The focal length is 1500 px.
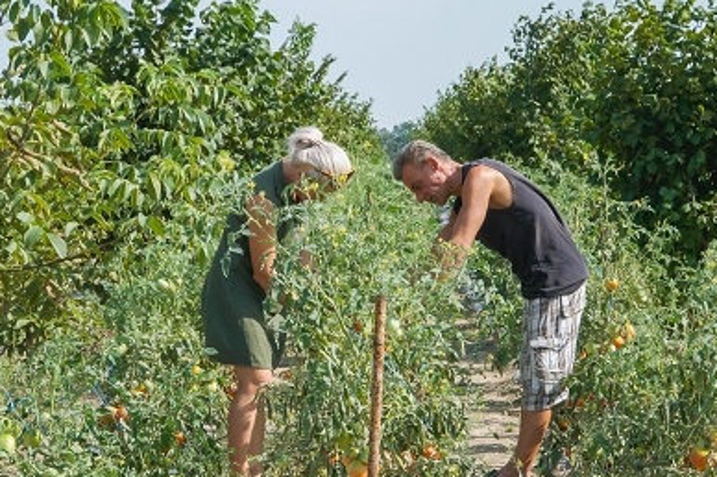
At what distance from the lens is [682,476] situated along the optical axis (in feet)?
13.2

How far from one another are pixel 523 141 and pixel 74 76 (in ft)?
50.5

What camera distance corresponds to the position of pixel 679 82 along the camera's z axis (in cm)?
866

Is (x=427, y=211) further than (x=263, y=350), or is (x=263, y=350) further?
(x=427, y=211)

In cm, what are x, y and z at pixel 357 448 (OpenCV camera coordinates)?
(0, 53, 381)

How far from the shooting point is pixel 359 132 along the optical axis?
21581mm

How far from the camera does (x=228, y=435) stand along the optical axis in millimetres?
4877

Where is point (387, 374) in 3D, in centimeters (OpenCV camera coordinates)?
(7, 34, 382)

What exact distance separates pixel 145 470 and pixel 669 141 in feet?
17.1

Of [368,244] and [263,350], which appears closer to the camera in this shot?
[368,244]

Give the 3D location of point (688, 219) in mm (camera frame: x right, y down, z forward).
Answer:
(1868, -110, 8599)

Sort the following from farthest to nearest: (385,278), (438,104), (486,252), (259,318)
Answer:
(438,104), (486,252), (259,318), (385,278)

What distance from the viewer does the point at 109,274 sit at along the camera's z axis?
4986 millimetres

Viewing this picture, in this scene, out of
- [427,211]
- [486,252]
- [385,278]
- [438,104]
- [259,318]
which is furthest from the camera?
[438,104]

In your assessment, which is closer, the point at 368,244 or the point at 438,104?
the point at 368,244

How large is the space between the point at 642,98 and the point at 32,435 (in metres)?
5.84

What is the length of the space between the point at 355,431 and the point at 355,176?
2123 millimetres

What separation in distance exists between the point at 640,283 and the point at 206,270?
1849 mm

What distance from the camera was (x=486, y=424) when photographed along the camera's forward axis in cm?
689

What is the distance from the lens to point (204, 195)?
5.71 m

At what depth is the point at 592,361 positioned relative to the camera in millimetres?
5036

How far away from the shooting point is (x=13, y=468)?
3.77 metres

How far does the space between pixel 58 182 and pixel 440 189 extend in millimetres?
1289
